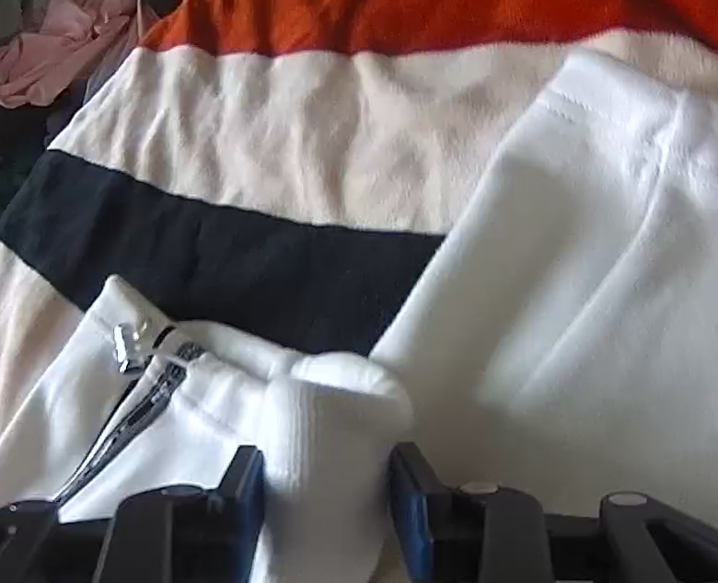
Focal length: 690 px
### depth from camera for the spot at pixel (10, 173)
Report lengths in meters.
1.05 m

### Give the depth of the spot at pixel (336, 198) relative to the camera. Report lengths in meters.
0.28 m

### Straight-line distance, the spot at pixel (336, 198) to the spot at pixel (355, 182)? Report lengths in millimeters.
10 mm

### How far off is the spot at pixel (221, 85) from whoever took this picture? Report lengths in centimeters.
42 cm

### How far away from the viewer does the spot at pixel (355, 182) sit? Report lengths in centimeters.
28 cm

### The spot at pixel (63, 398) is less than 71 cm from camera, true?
yes

